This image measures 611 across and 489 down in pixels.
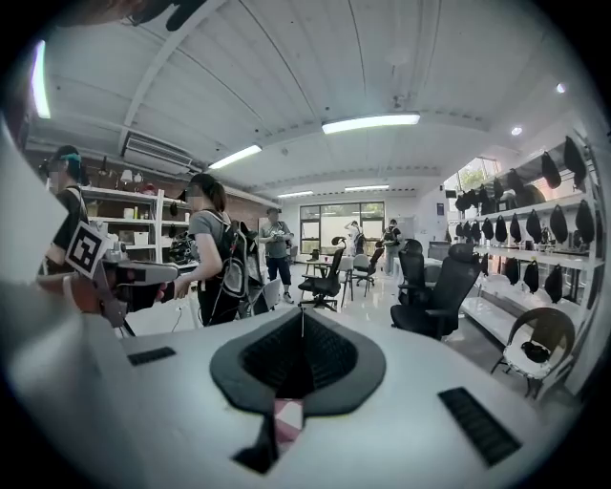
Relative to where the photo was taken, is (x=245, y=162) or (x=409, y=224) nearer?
(x=245, y=162)

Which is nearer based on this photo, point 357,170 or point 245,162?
point 245,162

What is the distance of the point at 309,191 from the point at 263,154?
1.85m

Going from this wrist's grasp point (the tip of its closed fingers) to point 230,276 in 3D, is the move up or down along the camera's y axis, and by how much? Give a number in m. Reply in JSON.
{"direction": "down", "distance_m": 0.128}

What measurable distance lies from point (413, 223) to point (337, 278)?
3.92 meters

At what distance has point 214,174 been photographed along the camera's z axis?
3.31 metres

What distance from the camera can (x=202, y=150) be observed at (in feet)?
7.24

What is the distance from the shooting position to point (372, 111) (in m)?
1.45

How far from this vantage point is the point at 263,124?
180.6 cm

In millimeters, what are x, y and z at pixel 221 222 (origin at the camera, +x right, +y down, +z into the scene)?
(-423, -81, 656)

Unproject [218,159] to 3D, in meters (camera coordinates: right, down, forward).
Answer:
(-1.536, -1.377, 2.111)

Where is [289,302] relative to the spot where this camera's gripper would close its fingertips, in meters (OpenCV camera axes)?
(-0.273, 1.083, 2.301)

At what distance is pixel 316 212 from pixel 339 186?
1.22 metres

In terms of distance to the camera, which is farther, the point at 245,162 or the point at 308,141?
the point at 245,162

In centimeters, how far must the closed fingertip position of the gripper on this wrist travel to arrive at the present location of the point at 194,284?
143.5

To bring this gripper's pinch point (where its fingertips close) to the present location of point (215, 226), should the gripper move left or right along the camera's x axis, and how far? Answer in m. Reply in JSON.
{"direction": "left", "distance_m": 0.427}

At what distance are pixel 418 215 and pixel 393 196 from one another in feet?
3.58

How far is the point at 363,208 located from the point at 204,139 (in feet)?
15.57

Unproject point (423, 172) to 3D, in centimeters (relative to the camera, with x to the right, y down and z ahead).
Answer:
(291.7, -163.2, 277.4)

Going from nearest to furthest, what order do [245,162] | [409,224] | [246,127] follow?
[246,127] → [245,162] → [409,224]

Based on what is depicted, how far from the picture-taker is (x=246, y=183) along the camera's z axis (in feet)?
13.86

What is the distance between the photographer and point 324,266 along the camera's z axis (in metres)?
2.51

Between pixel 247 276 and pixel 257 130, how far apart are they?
2.35m

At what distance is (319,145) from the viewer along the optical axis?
240.1 cm

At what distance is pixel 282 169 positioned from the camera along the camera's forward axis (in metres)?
3.37

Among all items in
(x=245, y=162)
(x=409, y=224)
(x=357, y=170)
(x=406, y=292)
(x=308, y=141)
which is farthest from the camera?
(x=409, y=224)

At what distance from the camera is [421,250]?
4.119 feet
